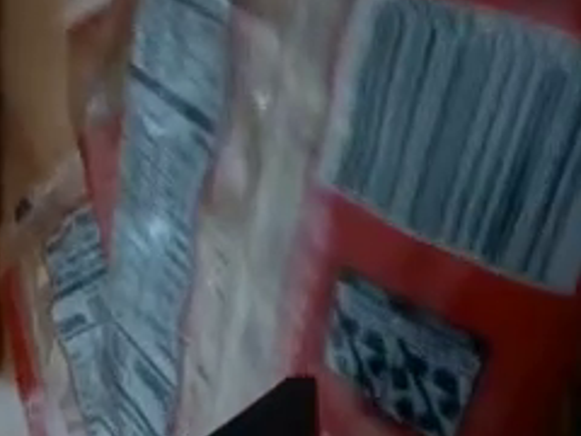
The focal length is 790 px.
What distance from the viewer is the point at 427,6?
9.4 cm

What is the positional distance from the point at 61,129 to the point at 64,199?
0.079ft

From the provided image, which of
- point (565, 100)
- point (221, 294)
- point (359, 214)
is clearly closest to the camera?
point (565, 100)

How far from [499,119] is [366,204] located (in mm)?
22

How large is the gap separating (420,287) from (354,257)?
0.036ft

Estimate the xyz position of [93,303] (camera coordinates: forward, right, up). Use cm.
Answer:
(22.4, -5.4, -2.4)

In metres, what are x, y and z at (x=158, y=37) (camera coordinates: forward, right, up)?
(0.147, -0.023, 0.032)

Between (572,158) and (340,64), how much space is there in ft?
0.115

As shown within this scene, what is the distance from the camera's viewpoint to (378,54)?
0.330 feet

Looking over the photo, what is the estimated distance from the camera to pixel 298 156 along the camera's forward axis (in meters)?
0.115

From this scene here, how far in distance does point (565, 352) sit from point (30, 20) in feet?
0.695

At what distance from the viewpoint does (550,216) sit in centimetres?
8.9

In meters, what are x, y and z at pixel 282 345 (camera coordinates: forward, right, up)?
(0.124, -0.001, -0.020)

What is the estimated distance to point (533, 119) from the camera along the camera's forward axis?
0.088 m

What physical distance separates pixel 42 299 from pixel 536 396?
187mm

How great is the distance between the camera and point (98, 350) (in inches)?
8.85

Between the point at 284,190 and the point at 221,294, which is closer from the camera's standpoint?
the point at 284,190

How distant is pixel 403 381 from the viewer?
10.5 centimetres

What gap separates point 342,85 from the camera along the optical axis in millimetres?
106

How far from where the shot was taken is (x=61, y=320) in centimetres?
24.0

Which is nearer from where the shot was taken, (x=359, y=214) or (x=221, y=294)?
(x=359, y=214)

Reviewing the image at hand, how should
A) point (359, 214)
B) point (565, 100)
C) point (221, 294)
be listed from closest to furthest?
point (565, 100) < point (359, 214) < point (221, 294)

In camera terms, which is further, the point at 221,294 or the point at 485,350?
the point at 221,294
